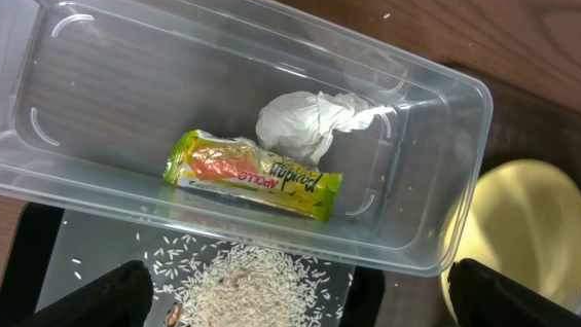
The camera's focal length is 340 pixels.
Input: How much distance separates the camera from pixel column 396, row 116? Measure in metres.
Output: 0.308 metres, roughly.
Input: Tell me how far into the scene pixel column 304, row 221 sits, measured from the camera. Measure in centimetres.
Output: That's 28.1 centimetres.
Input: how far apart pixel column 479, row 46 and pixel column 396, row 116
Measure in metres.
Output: They're about 0.122 metres apart.
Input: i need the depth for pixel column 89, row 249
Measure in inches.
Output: Depth: 10.5 inches.
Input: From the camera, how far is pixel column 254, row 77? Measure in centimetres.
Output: 28.3 centimetres from the camera.
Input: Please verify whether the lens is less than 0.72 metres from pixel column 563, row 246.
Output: Yes.
